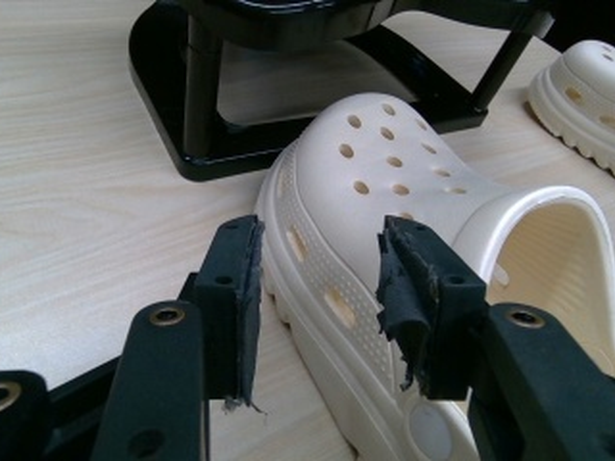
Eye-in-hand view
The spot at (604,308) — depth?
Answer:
156 mm
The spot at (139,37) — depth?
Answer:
301 mm
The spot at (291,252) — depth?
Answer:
183 mm
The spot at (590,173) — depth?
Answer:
367 mm
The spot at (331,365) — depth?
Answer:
162 mm
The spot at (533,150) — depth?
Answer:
368 mm
